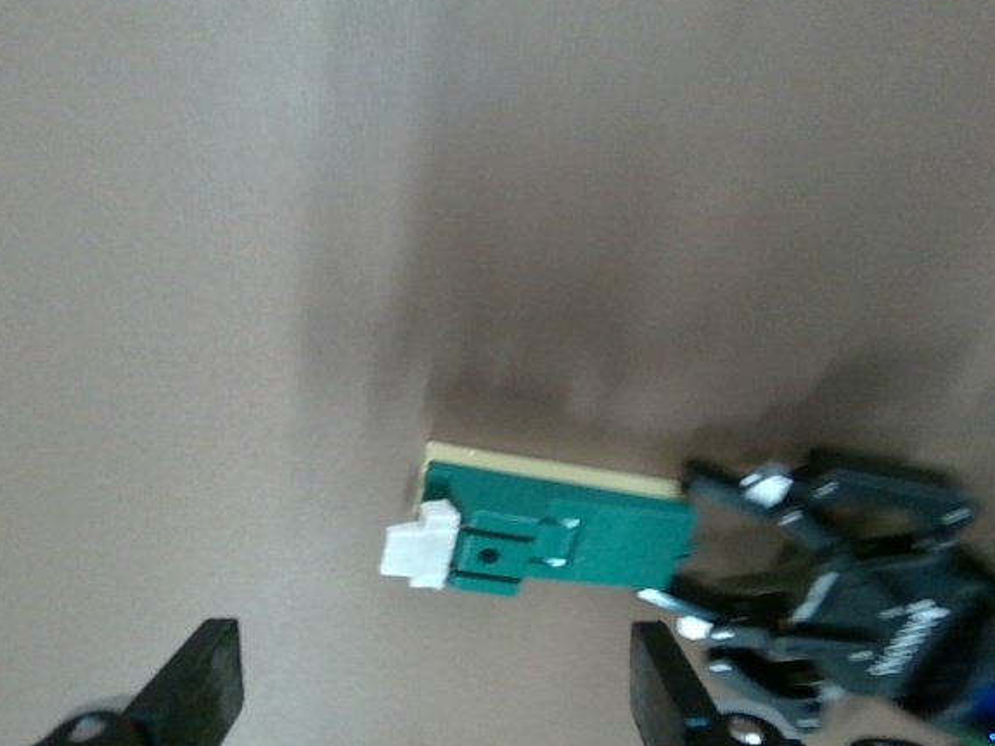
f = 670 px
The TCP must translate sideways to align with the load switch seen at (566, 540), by 5.5 centimetres right.
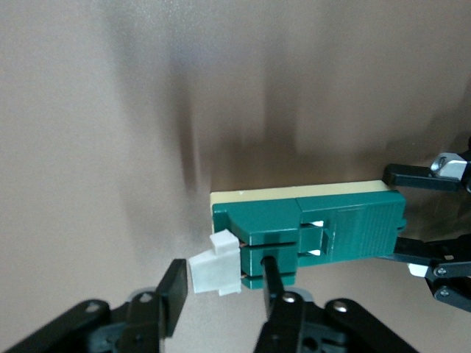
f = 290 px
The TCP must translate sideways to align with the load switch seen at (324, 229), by 6.2 centimetres right.
